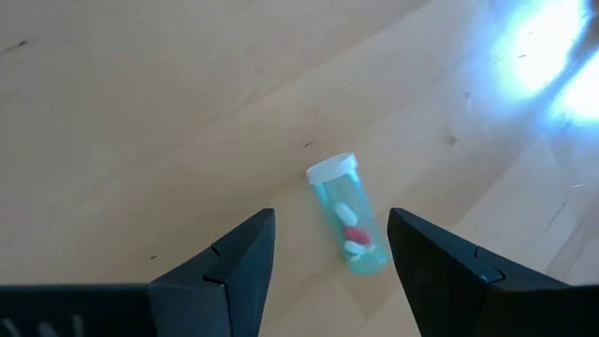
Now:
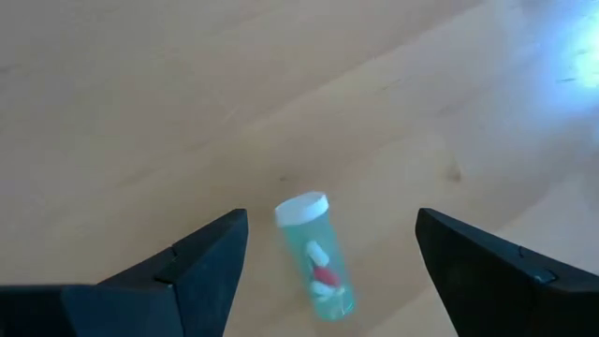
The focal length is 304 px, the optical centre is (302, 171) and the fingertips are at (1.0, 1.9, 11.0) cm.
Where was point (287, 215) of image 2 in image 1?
[320, 174]
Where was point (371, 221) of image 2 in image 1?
[390, 178]
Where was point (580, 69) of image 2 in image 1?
[529, 47]
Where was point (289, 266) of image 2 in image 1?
[323, 225]
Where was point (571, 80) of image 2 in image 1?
[523, 56]
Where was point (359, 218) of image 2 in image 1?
[380, 175]
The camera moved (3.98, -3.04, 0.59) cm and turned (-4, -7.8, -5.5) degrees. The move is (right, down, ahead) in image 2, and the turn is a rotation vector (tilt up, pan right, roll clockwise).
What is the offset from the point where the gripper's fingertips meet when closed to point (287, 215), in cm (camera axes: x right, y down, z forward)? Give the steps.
Match in image 1: (320, 174)
Lens distortion: small
Without the rotation = (320, 174) rotated by (4, 7.8, 5.5) degrees = (363, 156)
Shift in x = 363 - 287 = 76 px
Pixels from centre = 363 - 302 = 61 px
Depth = (focal length * move right - pixels from centre * move ahead) / shift = (304 * 3.98 - 61 * 0.59) / 76 = (1209.92 - 35.99) / 76 = 1173.93 / 76 = 15.4 cm
Right of the camera = (x - centre x) * depth / focal length = (287 - 302) * 15.4 / 304 = -0.8 cm
Down from the camera = (y - centre y) * depth / focal length = (215 - 171) * 15.4 / 304 = 2.2 cm
From the fingertips = (right, down, depth) - fingertips = (-0.8, 2.2, 15.4) - (1.0, 1.9, 11.0) = (-1.8, 0.3, 4.4) cm
Between the fingers? no
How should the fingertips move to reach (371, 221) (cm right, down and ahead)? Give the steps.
Match in image 1: (390, 178)
Lens distortion: small
Without the rotation = (390, 178) rotated by (4, 7.8, 5.5) degrees = (437, 167)
Shift in x = 437 - 371 = 66 px
Pixels from centre = 437 - 302 = 135 px
Depth = (focal length * move right - pixels from centre * move ahead) / shift = (304 * 3.98 - 135 * 0.59) / 66 = (1209.92 - 79.65) / 66 = 1130.27 / 66 = 17.1 cm
Right of the camera = (x - centre x) * depth / focal length = (371 - 302) * 17.1 / 304 = 3.9 cm
Down from the camera = (y - centre y) * depth / focal length = (221 - 171) * 17.1 / 304 = 2.8 cm
From the fingertips = (right, down, depth) - fingertips = (3.9, 2.8, 17.1) - (1.0, 1.9, 11.0) = (2.9, 0.9, 6.1) cm
Between the fingers? no
